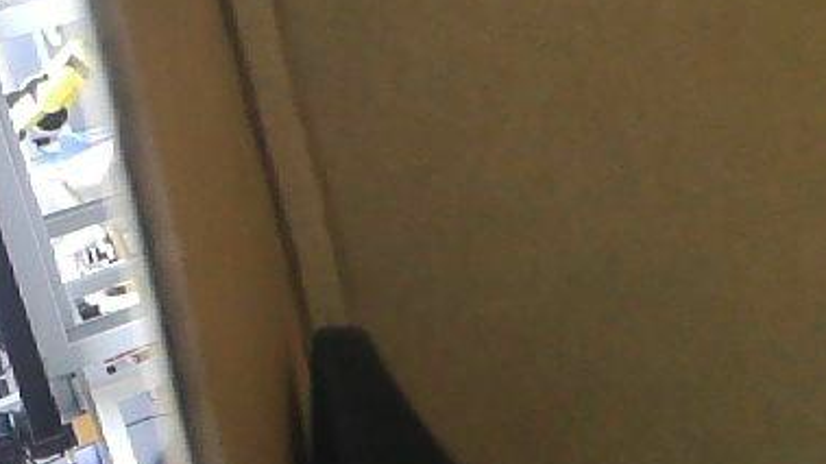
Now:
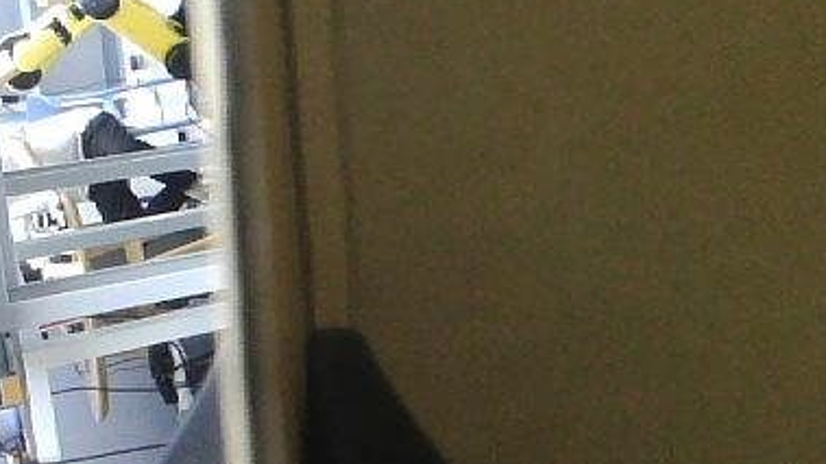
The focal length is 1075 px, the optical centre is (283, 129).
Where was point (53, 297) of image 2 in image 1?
[113, 330]
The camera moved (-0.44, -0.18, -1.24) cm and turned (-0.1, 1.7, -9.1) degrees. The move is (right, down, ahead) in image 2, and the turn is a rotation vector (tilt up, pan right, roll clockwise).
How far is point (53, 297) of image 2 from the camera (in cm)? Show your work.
In image 1: (113, 330)
Lens distortion: small
Without the rotation = (113, 330) rotated by (0.1, -1.7, 9.1) degrees = (51, 297)
Shift in x = 51 - 53 = -2 px, too small to triangulate
Depth ≈ 172.2 cm
